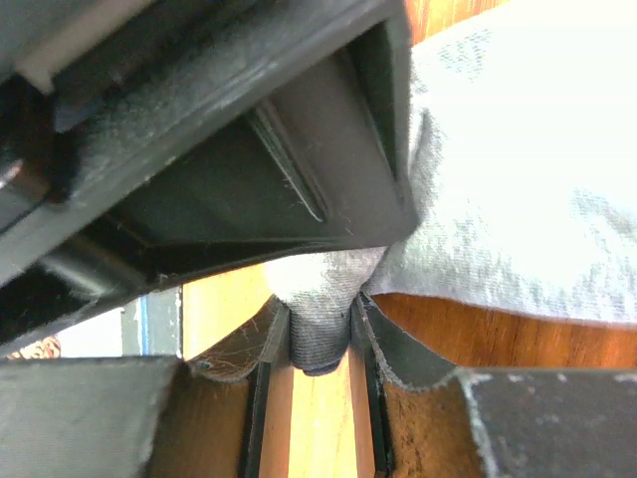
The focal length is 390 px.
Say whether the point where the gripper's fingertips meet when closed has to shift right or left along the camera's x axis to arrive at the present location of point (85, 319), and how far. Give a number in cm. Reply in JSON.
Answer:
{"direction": "left", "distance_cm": 4.1}

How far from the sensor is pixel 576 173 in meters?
0.096

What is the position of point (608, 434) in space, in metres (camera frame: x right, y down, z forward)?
(0.022, 0.015, 0.030)

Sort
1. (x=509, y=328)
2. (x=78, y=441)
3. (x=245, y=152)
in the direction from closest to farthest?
(x=78, y=441) < (x=245, y=152) < (x=509, y=328)

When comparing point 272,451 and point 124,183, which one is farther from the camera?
point 272,451

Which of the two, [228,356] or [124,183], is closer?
[124,183]

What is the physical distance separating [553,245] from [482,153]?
0.105ft

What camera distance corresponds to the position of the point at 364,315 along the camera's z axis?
4.29 inches

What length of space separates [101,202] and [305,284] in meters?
0.070

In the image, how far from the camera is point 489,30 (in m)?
0.107

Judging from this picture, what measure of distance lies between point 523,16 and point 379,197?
0.061 m

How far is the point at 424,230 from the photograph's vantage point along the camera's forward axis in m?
0.121

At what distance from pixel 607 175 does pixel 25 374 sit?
113 mm

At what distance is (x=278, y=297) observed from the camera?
0.406 ft

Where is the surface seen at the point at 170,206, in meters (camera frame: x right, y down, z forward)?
(-0.030, -0.007, 0.074)

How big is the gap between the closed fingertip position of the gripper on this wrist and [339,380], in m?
0.044

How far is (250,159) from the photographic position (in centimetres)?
7.4

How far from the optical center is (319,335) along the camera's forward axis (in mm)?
118

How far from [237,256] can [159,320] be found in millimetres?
245

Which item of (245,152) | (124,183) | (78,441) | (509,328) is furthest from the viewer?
(509,328)

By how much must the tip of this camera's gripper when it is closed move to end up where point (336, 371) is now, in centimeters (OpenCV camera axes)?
(0.6, 3.6, 1.8)

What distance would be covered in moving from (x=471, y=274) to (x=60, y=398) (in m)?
0.104

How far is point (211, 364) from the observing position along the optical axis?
2.96 inches

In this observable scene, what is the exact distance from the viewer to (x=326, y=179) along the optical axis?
86 mm

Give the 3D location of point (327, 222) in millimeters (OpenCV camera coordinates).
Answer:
(0, -6, 97)

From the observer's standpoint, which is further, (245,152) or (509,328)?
(509,328)

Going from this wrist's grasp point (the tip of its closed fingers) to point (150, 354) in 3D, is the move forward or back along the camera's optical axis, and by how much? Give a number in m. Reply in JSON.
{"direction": "forward", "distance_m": 0.170}
